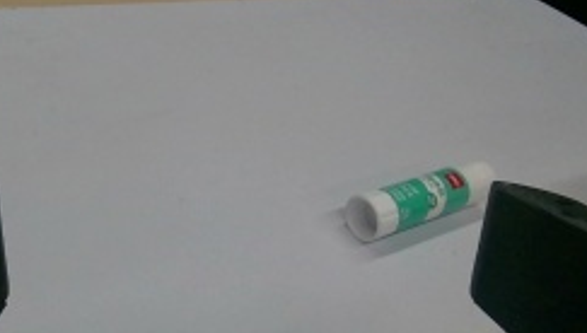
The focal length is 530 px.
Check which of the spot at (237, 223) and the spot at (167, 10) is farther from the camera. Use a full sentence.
Of the spot at (237, 223) and the spot at (167, 10), the one farther from the camera is the spot at (167, 10).
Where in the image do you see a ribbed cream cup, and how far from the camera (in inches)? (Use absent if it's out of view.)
absent
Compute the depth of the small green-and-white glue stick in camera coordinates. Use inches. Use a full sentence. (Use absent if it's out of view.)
The photo places the small green-and-white glue stick at a depth of 11.6 inches.
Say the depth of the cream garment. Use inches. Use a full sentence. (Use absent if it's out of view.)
absent
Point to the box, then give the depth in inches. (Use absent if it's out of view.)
absent
